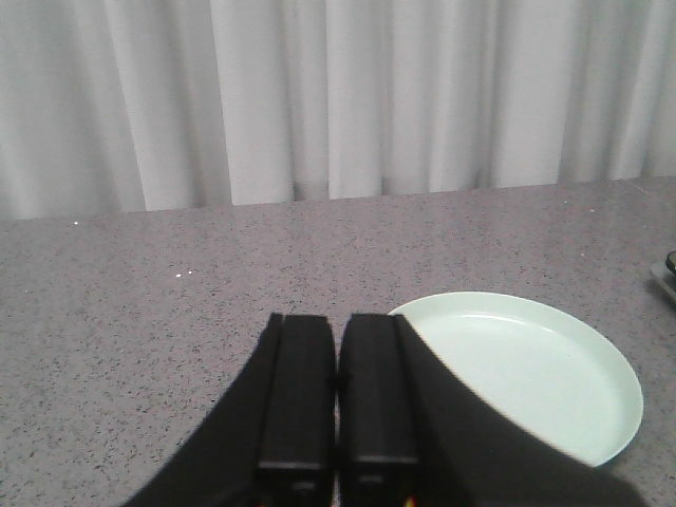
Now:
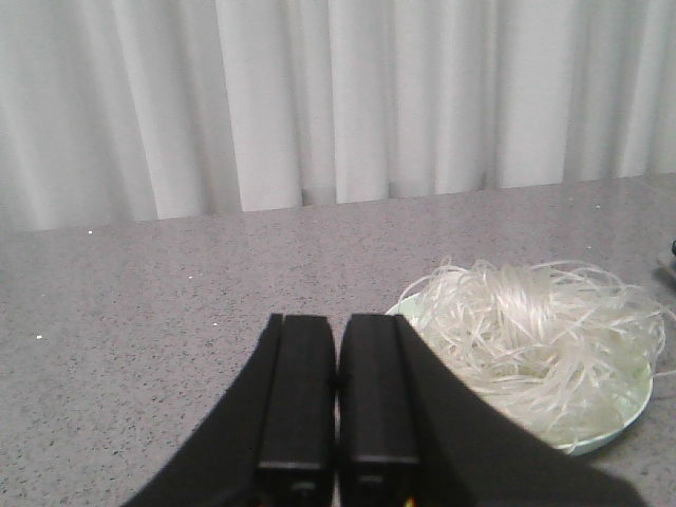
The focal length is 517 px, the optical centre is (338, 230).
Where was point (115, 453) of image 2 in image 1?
[97, 467]
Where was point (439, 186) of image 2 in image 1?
[433, 183]
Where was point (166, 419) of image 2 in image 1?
[150, 431]
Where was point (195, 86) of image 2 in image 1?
[186, 75]
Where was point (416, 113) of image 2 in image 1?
[412, 109]
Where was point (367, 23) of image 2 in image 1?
[364, 16]
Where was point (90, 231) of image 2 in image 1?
[76, 222]
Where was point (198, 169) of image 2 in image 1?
[187, 161]
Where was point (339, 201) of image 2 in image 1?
[331, 196]
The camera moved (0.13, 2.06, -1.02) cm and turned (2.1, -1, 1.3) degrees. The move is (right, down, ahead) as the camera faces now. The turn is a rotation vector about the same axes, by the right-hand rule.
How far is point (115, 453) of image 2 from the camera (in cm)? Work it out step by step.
Same point in image 1: (97, 467)
Lens distortion: small
Corrected for the turn = (97, 467) rotated by (-2.1, 1, -1.3) degrees = (109, 494)
Parallax in y = 494 - 453 = 41 px
Pixels from centre = 494 - 230 = 264 px
Depth = (focal length * move down - pixels from centre * move ahead) / parallax = (517 * 2.06 - 264 * (-1.02)) / 41 = (1065.02 - (-269.28)) / 41 = 1334.3 / 41 = 32.5 cm
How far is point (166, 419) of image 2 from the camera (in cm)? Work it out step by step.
Same point in image 1: (150, 431)
Lens distortion: small
Corrected for the turn = (150, 431) rotated by (-2.1, 1, -1.3) degrees = (162, 456)
Parallax in y = 456 - 419 = 37 px
Pixels from centre = 456 - 230 = 226 px
Depth = (focal length * move down - pixels from centre * move ahead) / parallax = (517 * 2.06 - 226 * (-1.02)) / 37 = (1065.02 - (-230.52)) / 37 = 1295.54 / 37 = 35.0 cm
